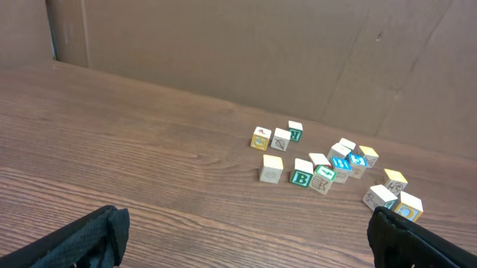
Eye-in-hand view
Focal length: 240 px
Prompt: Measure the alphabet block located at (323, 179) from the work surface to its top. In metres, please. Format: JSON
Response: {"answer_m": 0.032}

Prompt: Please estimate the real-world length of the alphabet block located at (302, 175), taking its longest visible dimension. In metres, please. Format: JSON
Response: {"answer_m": 0.042}

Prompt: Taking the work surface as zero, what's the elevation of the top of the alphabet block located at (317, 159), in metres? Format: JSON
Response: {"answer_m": 0.030}

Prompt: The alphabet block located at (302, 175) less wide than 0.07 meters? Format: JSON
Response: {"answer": true}

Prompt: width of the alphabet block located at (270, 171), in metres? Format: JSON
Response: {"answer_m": 0.033}

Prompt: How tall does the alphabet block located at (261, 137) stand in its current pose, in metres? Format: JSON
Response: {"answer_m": 0.030}

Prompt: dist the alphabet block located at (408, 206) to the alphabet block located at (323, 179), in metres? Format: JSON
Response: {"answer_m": 0.128}

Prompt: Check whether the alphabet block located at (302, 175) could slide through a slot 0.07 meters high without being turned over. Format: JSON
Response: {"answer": true}

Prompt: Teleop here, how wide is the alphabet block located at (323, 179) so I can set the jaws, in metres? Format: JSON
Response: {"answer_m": 0.031}

